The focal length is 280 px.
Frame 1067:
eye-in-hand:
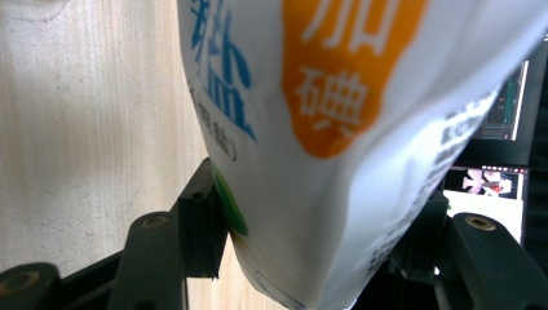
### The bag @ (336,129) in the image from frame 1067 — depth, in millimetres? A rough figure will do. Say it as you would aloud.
forty-five millimetres

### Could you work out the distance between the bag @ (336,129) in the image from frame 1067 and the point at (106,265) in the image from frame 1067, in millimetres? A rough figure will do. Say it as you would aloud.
sixty-one millimetres

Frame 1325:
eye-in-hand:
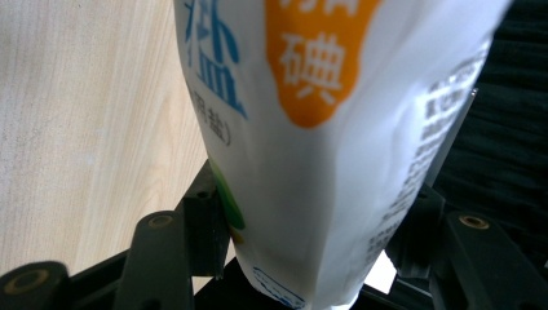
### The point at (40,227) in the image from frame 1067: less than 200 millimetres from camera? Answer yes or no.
yes

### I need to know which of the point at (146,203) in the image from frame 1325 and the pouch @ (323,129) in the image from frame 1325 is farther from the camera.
the point at (146,203) in the image from frame 1325

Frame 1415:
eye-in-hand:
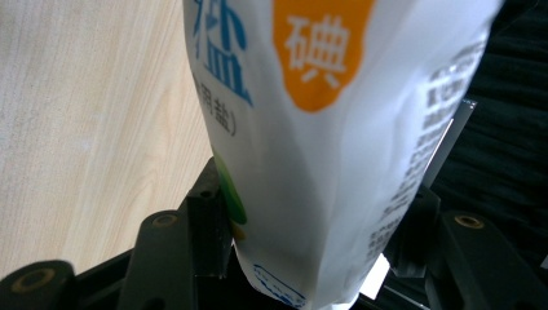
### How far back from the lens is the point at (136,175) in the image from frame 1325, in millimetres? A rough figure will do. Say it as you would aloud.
two hundred nineteen millimetres

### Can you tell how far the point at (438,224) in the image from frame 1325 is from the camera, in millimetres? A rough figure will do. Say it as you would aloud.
seventy-three millimetres

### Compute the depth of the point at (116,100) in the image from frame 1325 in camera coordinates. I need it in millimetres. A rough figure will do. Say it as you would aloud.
one hundred eighty millimetres

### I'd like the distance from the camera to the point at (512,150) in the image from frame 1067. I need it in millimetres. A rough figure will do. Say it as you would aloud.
one thousand four hundred two millimetres

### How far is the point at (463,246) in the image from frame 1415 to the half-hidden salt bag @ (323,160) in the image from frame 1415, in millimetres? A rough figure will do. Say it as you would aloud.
thirty-seven millimetres

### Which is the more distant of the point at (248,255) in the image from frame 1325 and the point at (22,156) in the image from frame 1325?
the point at (22,156) in the image from frame 1325

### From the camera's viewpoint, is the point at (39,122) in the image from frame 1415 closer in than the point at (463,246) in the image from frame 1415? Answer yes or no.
no

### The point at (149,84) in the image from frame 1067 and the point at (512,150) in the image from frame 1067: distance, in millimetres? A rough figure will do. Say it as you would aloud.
one thousand seven hundred seventy-eight millimetres

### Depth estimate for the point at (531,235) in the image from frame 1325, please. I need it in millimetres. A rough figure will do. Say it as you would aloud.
one thousand six hundred seventy-eight millimetres

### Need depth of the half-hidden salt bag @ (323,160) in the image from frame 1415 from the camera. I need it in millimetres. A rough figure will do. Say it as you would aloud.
fifty-two millimetres

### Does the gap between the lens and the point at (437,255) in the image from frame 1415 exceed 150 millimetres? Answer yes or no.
no

